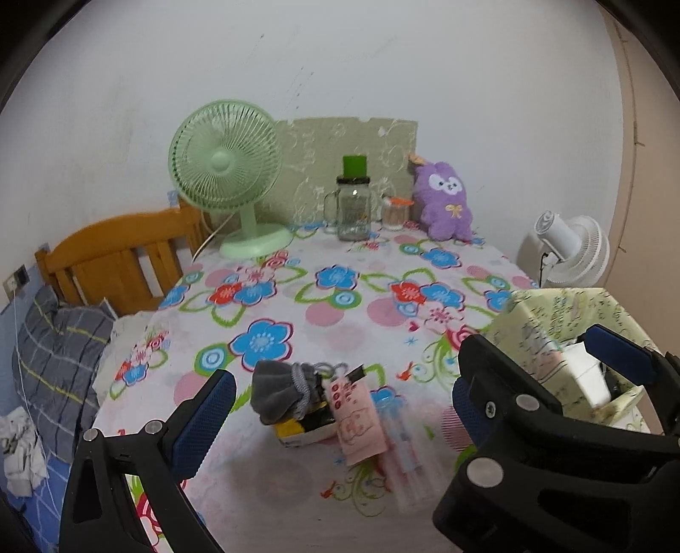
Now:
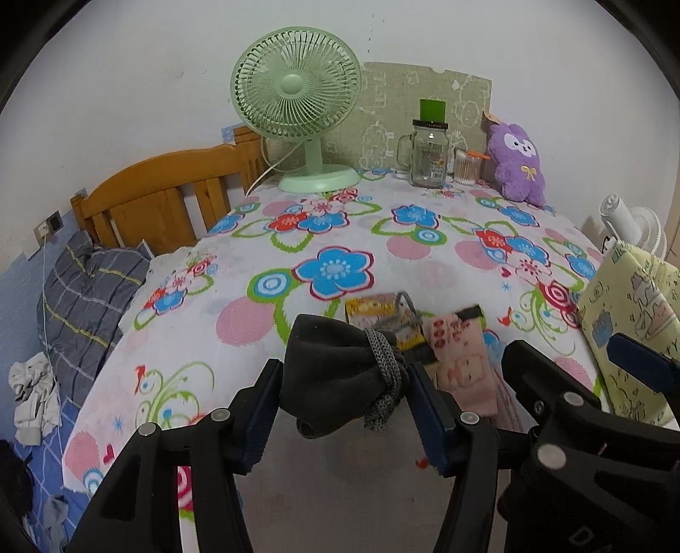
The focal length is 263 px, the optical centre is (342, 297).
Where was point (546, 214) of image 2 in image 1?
[472, 249]
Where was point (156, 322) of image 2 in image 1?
[127, 393]
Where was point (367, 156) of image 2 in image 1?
[300, 213]
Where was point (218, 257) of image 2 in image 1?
[170, 333]
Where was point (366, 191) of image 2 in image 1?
[295, 253]
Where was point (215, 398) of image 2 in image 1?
hidden
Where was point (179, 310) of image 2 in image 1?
[144, 382]
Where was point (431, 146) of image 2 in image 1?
[355, 200]
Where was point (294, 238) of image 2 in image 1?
[230, 312]
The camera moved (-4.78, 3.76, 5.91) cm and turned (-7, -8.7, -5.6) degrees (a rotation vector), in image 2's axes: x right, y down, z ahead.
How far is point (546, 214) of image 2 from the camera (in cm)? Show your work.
In image 1: (472, 249)
Lens distortion: too large to triangulate
Depth by eye ≈ 40.9 cm
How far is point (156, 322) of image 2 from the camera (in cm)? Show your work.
In image 1: (127, 393)
Lens distortion: too large to triangulate
Depth by eye ≈ 21.9 cm
